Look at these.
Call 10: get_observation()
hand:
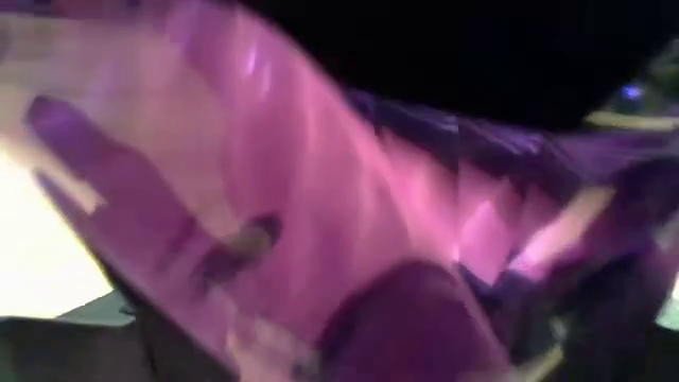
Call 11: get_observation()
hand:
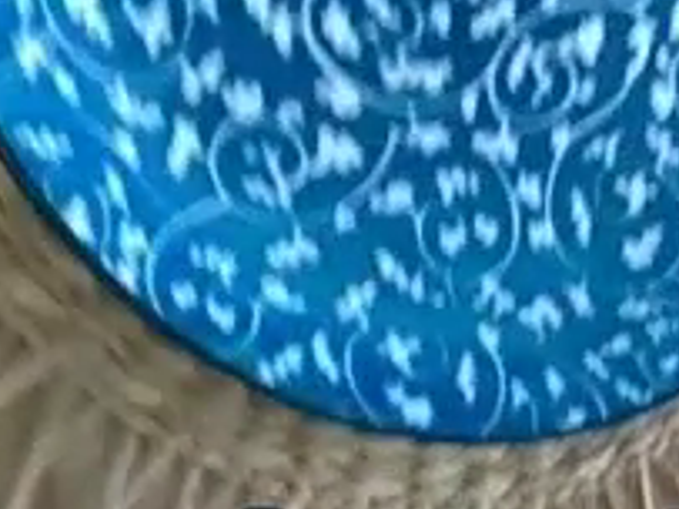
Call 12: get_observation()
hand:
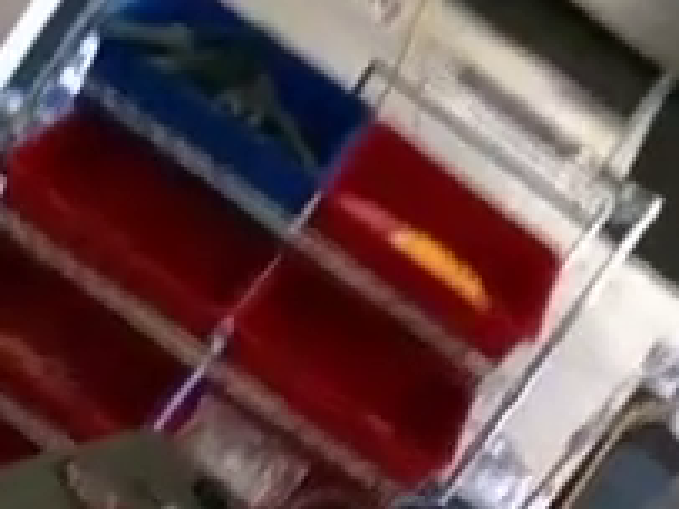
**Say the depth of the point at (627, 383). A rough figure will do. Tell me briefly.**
275 cm, roughly.

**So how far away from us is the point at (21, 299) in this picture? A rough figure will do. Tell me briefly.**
Around 254 cm.

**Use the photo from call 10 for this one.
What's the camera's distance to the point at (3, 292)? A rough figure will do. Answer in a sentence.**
Its depth is about 13 cm.

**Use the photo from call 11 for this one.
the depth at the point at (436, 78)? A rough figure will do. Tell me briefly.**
Roughly 22 cm from the viewpoint.

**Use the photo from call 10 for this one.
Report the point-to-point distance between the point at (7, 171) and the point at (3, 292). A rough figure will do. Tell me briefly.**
Straight line: 9 cm.

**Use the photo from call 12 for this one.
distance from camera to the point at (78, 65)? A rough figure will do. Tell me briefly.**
Roughly 253 cm from the viewpoint.

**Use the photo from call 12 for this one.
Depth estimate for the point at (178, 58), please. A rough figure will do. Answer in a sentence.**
The camera is 250 cm from the point at (178, 58).

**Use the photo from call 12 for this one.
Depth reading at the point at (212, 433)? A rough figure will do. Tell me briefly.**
Around 242 cm.

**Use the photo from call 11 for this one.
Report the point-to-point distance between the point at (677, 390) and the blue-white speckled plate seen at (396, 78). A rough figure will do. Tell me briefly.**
~9 cm

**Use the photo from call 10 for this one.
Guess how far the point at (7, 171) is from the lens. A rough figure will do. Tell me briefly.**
About 18 cm.

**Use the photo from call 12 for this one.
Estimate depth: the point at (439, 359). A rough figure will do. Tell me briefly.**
Approximately 248 cm.

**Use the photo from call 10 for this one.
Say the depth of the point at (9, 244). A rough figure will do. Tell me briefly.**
15 cm, roughly.

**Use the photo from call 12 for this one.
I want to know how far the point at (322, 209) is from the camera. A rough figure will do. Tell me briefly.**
245 cm.

